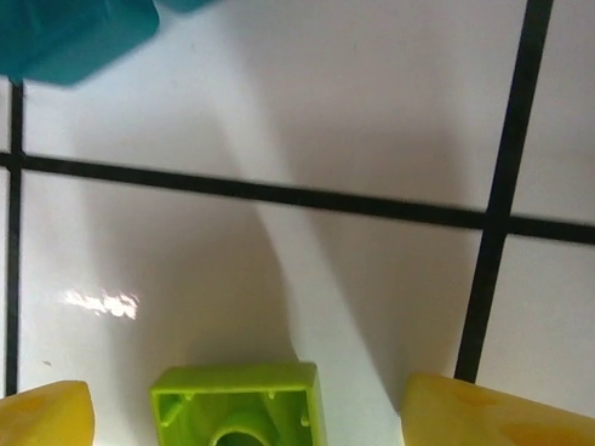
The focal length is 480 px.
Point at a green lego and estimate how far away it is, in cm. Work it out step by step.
Location: (239, 428)
Edge pixels: (159, 443), (324, 438)
Apparent span = sqrt((324 - 159)**2 + (443 - 438)**2) = 165 px
Actual span ~ 3.1 cm
Depth = focal length * actual span / apparent span = 480 * 3.1 / 165 = 9.0 cm
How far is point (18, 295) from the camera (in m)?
0.11
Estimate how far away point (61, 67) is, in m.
0.08
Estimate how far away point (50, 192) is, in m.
0.11
